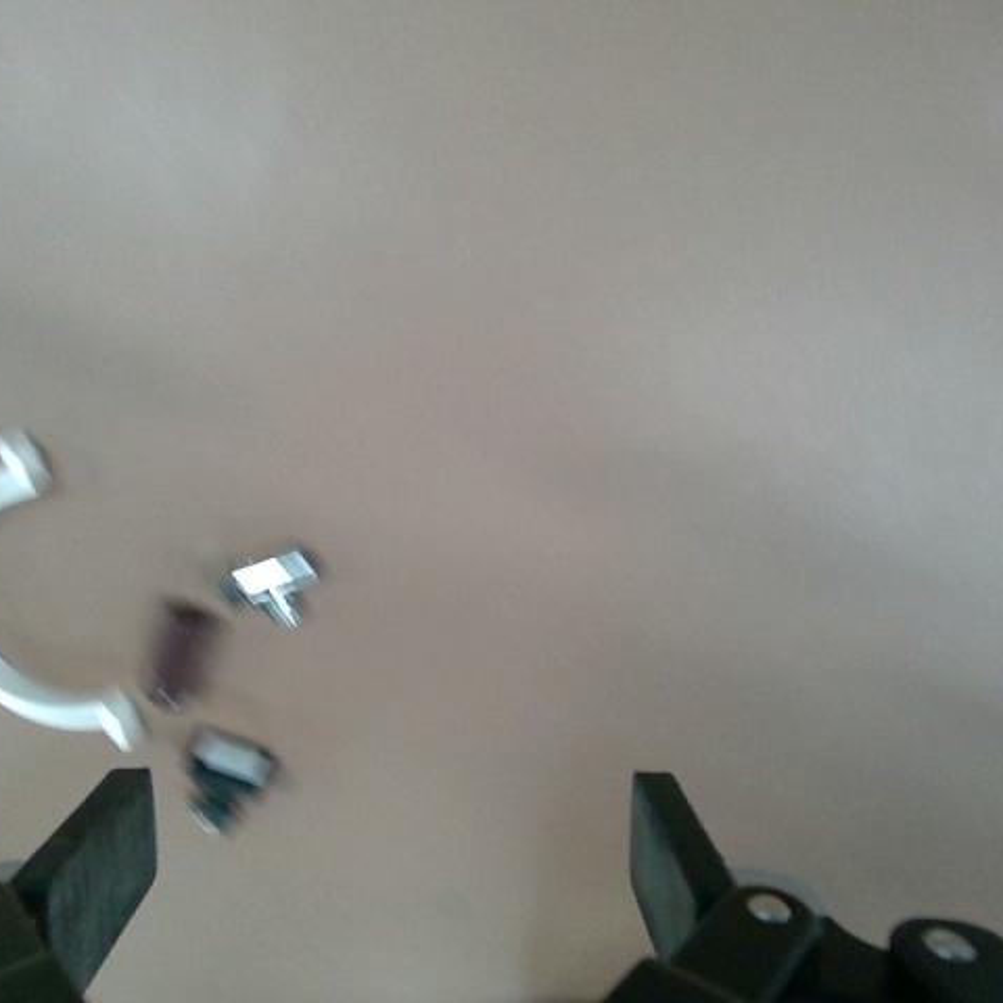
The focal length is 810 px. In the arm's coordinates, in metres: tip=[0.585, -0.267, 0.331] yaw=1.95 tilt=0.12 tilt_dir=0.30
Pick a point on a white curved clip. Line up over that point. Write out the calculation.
White curved clip: pixel (21, 475)
Where the gripper would land: (432, 497)
Error right in the image ≈ -0.242 m
Error up in the image ≈ 0.019 m
Image right, in the arm's axes = (cos(yaw), sin(yaw)) = (cos(1.95), sin(1.95)) = (-0.370, 0.929)
Image up, in the arm's axes = (-sin(yaw), cos(yaw)) = (-0.929, -0.370)
Move = error right × image right + error up × image up = -0.242 × (-0.370, 0.929) + 0.019 × (-0.929, -0.370) = (0.072, -0.232) m
Target = tip + move = (0.585, -0.267) + (0.072, -0.232) = (0.657, -0.499) m
Distance to move = √(0.072² + (-0.232)²) = 0.243 m
Lined up before the move (within 0.02 m)? 0.243 ≥ 0.02, so no
